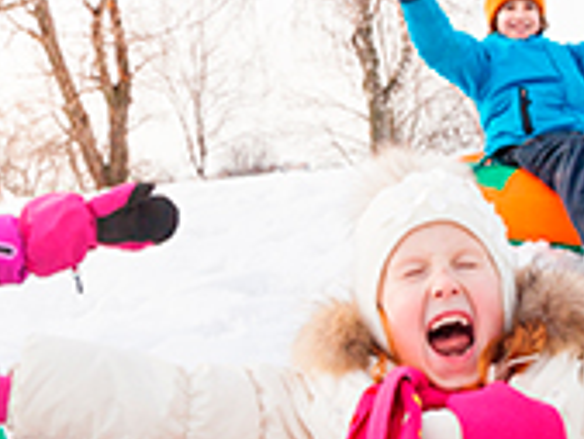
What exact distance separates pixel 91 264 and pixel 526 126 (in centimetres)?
203

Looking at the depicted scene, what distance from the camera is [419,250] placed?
2037mm

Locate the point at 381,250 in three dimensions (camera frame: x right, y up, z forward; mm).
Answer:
(161, -57, 2073)

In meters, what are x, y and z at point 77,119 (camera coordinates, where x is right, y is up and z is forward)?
(-2.25, 1.04, 12.10)

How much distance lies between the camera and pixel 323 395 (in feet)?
6.54

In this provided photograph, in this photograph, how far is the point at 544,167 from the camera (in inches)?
180

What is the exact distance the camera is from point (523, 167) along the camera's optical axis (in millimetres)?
4655

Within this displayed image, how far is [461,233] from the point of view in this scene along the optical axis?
6.77 ft

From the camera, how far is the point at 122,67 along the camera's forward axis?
12.5 m

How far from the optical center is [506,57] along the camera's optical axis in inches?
192

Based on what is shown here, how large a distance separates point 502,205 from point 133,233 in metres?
2.25

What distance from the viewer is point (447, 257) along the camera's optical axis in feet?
6.62

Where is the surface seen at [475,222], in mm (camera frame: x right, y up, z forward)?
(327, -7, 2073)

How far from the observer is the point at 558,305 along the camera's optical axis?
6.58 ft
